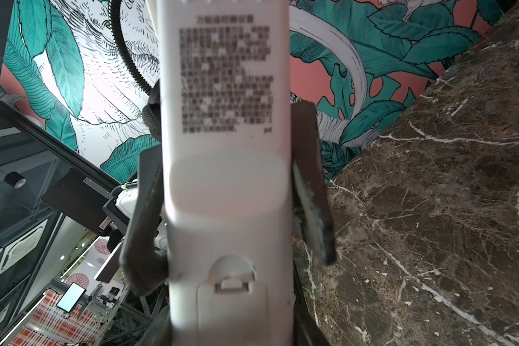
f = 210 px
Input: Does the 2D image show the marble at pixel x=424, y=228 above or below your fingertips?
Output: Above.
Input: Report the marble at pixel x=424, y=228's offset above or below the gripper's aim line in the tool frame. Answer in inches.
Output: Down by 4.6 inches.
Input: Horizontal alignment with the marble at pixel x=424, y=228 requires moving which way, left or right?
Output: Right.
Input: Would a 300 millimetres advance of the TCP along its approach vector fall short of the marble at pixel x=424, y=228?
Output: No.
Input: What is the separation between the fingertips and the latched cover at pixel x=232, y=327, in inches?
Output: ~0.9 inches.
